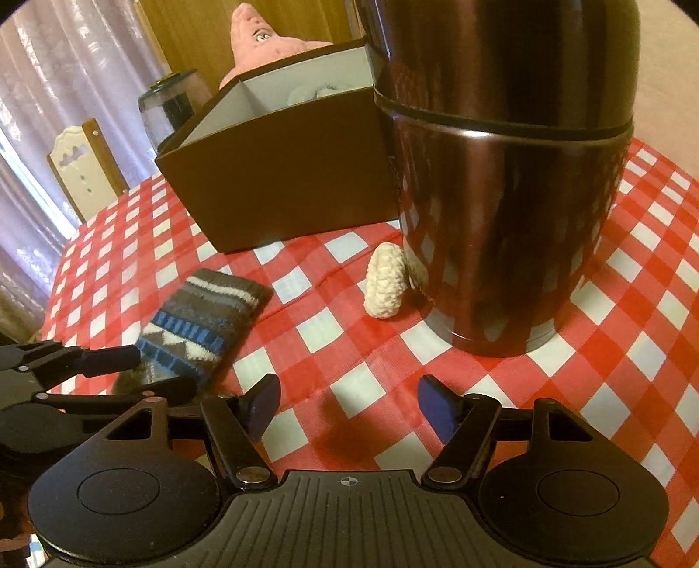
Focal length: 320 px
- What is the distance between the camera and the point at (354, 31)?
- 16.3 inches
- how far the point at (531, 502) from the point at (170, 386)
- 7.7 inches
- Is the point at (170, 386) set back farther from the camera than the point at (526, 313)? Answer yes or no.
- Yes
- Could you figure out which of the point at (444, 130) and the point at (531, 502) is farther away?
- The point at (444, 130)
- Check whether the distance from the camera to the point at (599, 286) is below 5.3 inches. Answer yes or no.
- No
- distance from camera to the point at (539, 358)?
- 6.7 inches
